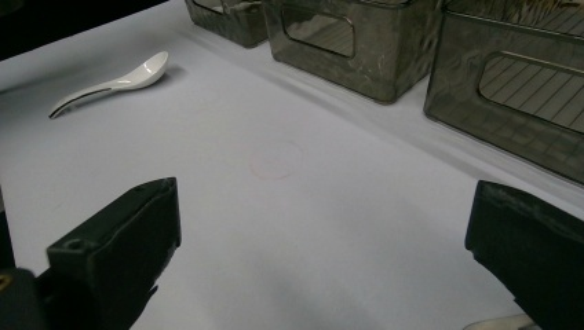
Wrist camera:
Query: Find the distance between the white ceramic spoon @ [117, 83] and the camera.
Result: 317 millimeters
Query: Find the distance between the spot at pixel [518, 256] and the camera.
Result: 69 millimeters
Query: Find the distance between the spot at pixel [422, 15] and the camera.
Result: 205 millimeters
